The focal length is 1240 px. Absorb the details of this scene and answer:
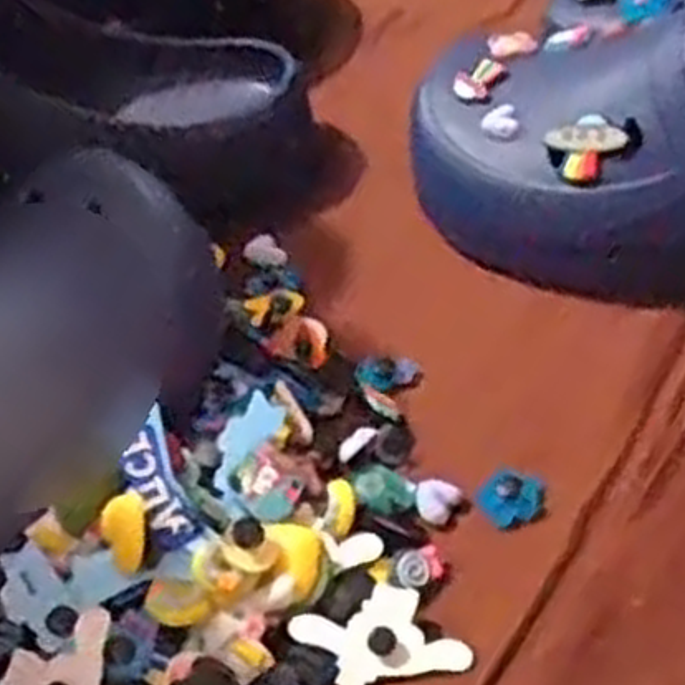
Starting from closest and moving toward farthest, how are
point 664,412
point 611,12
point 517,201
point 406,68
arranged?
point 664,412 < point 517,201 < point 611,12 < point 406,68

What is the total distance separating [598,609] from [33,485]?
0.23 meters

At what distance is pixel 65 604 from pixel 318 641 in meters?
0.09

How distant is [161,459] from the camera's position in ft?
1.53

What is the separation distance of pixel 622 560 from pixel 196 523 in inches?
6.36

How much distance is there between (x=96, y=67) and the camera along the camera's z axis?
0.67 m

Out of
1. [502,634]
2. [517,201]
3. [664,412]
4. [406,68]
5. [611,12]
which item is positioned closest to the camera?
[502,634]

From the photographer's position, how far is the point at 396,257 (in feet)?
2.00

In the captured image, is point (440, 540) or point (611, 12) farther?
point (611, 12)

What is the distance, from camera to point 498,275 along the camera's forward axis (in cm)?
58.4

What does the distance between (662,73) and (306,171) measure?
19.8cm

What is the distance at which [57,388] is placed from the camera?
1.710 ft

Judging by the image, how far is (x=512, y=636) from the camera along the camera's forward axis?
0.44 metres

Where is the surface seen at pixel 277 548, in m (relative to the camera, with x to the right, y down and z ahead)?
(-0.024, 0.076, 0.458)

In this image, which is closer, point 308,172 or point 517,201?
point 517,201

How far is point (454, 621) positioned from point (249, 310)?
0.19 meters

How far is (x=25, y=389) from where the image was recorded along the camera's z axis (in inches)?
20.33

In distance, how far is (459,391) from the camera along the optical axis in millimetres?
539

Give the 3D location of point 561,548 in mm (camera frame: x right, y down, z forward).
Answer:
(85, 80, 473)

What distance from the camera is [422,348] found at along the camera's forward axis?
0.57 metres

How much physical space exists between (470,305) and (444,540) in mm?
140

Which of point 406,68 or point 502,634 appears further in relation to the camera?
point 406,68

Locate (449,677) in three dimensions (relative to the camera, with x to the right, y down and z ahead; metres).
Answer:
(0.038, 0.120, 0.435)
